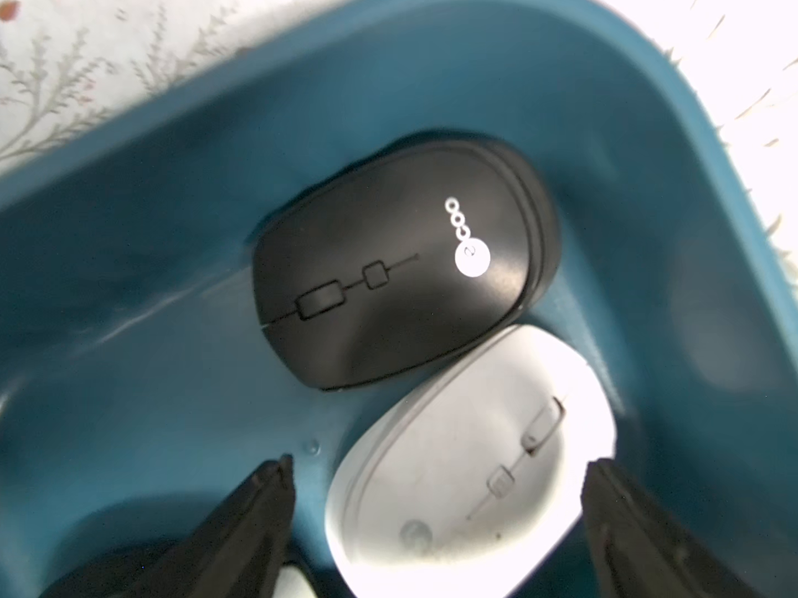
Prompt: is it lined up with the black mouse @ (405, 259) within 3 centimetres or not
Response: no

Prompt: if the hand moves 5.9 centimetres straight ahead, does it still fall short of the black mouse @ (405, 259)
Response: no

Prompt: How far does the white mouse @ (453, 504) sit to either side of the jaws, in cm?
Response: 0.6 centimetres to the right, approximately.

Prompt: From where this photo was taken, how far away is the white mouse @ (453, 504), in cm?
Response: Estimated at 9.9 centimetres.

